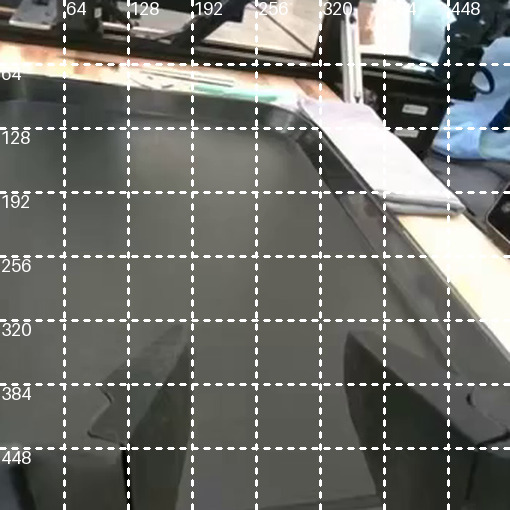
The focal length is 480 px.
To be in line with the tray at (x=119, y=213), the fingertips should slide 7.8 cm to the left.
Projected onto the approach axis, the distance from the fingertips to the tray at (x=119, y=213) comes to 19.5 cm.
